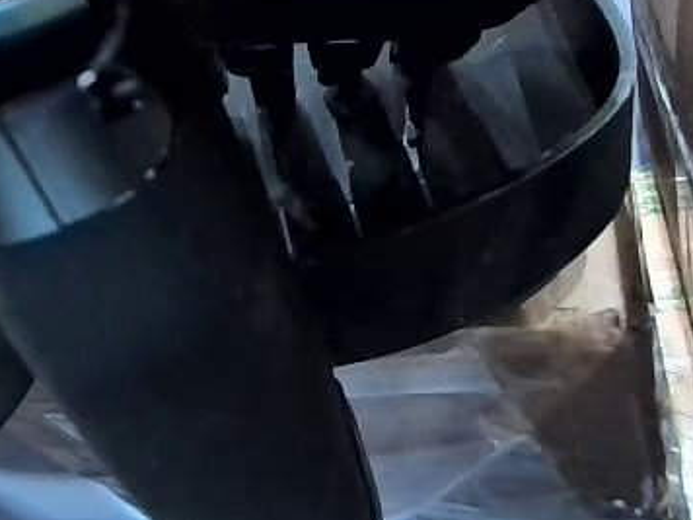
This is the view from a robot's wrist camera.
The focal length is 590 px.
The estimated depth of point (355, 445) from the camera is 8.4 centimetres.
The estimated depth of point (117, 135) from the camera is 5.0 centimetres.
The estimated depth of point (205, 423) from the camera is 6.7 centimetres.
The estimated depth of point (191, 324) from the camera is 6.0 centimetres.
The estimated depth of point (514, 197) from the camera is 9.1 centimetres.
